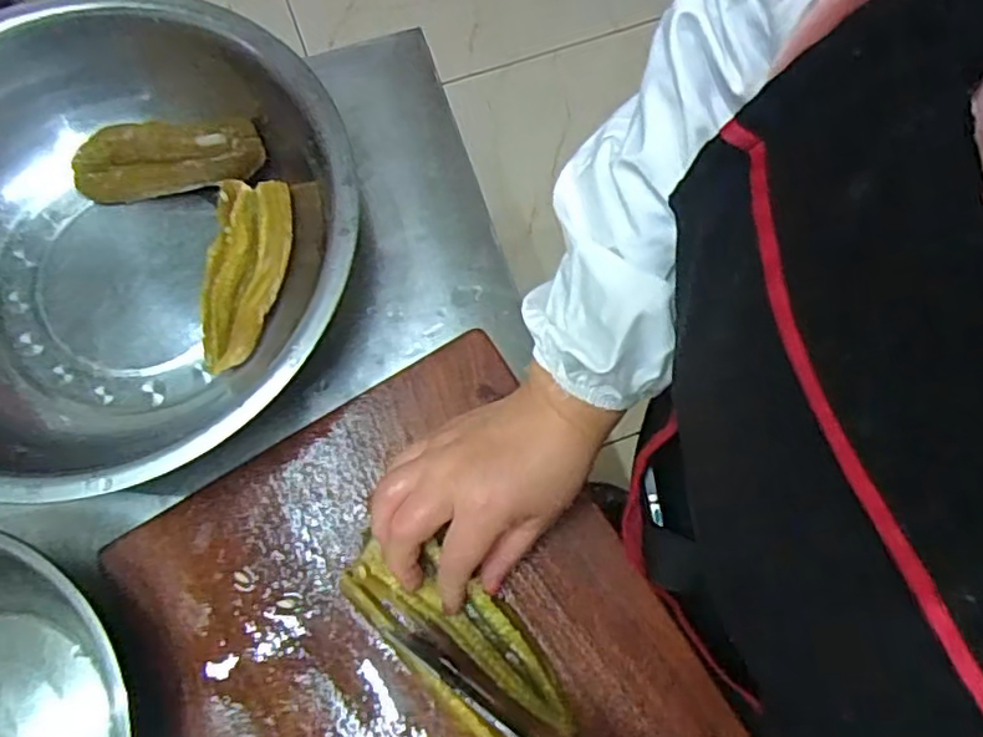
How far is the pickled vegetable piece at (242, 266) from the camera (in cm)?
51.7
